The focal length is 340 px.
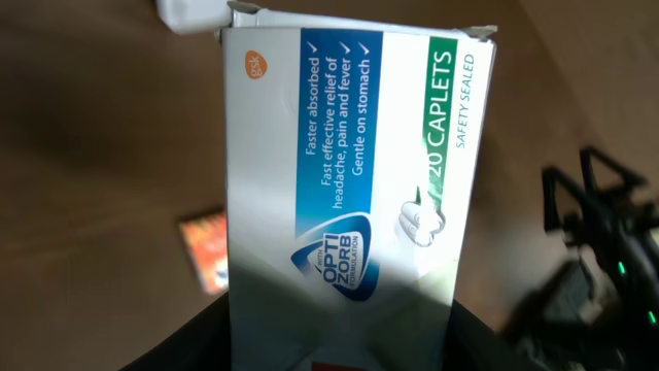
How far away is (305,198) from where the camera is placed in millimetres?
70

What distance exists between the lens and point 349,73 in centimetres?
6.5

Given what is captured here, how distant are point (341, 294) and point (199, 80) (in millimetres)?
409

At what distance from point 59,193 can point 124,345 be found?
159 millimetres

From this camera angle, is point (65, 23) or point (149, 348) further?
point (65, 23)

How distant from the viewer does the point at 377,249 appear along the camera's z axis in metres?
0.072

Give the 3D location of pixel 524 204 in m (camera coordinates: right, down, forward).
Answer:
(0.358, 0.035, 0.618)

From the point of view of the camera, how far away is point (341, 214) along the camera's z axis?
71 millimetres

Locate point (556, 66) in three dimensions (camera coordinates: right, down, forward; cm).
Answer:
(55.9, -29.7, 82.5)

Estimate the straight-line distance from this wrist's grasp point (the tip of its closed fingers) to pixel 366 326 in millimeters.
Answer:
22

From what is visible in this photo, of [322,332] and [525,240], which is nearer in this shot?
[322,332]

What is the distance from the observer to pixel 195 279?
0.350 meters

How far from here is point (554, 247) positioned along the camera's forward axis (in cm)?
61.8

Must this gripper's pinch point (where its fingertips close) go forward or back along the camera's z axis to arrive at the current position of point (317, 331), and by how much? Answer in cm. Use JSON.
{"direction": "back", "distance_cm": 2.0}

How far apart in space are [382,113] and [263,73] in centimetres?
2.5

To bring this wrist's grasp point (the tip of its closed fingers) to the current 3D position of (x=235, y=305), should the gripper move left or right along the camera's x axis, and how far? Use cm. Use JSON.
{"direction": "left", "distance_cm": 2.1}

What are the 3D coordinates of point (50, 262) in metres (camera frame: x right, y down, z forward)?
(-0.258, 0.070, 0.303)

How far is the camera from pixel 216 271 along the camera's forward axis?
0.336m

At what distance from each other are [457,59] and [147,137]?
38.2 centimetres

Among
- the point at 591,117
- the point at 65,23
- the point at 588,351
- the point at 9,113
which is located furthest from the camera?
the point at 591,117

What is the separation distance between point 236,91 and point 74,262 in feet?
1.123

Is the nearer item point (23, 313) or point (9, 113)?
point (23, 313)

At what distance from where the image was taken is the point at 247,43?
0.065 metres

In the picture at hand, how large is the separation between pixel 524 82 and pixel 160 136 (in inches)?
29.18

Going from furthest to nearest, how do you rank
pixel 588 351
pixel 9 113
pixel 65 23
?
1. pixel 588 351
2. pixel 65 23
3. pixel 9 113

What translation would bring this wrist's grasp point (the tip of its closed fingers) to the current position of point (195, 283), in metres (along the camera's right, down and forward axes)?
(-0.142, 0.069, 0.254)

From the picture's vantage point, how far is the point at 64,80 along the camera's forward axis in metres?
0.349
